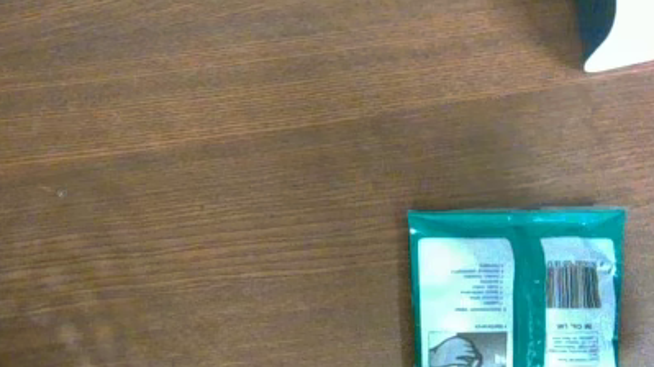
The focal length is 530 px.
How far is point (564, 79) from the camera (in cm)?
36.7
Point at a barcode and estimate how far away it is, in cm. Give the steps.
Position in the image: (572, 282)
Endpoints: (546, 285), (597, 285)
Apparent size = 597 - 546 = 51 px
Real size ≈ 3.4 cm
Distance from the camera = focal length × real size / apparent size = 530 × 3.4 / 51 = 35.3 cm
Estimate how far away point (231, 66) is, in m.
0.39
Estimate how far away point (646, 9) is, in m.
0.30
